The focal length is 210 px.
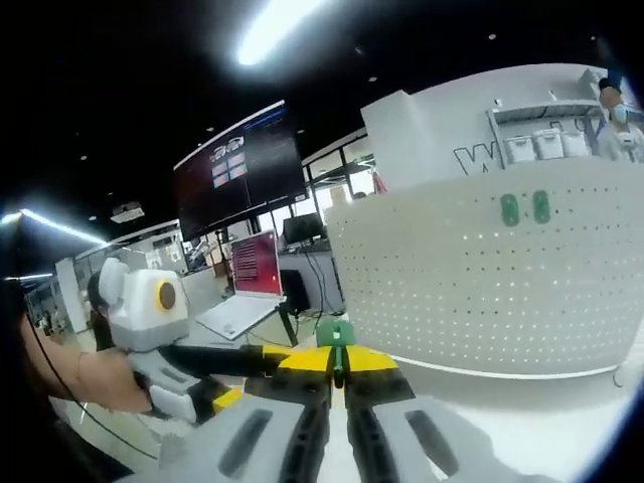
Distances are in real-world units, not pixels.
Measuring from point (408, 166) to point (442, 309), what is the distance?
260.2 cm

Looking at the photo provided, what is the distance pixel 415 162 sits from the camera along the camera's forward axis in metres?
2.452

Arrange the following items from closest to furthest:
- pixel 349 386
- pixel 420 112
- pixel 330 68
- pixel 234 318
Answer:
pixel 349 386, pixel 234 318, pixel 330 68, pixel 420 112

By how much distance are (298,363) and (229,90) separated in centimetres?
266.3

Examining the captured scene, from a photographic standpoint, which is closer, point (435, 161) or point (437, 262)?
point (437, 262)

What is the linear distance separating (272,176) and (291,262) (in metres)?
2.268

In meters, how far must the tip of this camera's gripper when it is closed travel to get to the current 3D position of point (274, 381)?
0.071

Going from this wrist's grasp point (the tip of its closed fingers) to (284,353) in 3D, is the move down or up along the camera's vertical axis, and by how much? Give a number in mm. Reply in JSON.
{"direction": "down", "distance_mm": 54}

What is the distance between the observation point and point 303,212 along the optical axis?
17.801ft

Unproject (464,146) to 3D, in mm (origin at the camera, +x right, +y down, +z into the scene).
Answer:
(1620, -1266, 2092)

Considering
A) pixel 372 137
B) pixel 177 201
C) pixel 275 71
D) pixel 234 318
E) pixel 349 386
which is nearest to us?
pixel 349 386

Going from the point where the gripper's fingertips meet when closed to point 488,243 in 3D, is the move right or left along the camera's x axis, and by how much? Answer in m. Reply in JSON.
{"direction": "right", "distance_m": 0.212}

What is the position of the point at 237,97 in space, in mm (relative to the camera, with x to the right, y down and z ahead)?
(-1144, -1772, 1851)

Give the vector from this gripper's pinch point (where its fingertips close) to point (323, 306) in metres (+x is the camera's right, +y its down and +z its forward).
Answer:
(-0.159, 0.702, 2.529)

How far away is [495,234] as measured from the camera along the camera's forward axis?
242 millimetres

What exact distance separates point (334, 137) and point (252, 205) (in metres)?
3.673

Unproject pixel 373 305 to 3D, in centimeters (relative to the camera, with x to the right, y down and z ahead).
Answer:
(8.4, 12.7, 44.7)

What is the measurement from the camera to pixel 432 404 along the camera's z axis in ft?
0.161

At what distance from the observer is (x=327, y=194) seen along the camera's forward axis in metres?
4.703

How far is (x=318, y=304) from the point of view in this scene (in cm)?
267.8

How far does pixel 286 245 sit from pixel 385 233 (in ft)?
9.413

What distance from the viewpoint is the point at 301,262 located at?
2.687 metres

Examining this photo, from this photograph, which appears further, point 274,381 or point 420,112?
point 420,112

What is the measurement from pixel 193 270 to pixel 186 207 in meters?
4.228

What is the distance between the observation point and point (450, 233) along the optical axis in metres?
0.294

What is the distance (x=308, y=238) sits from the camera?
3062 mm
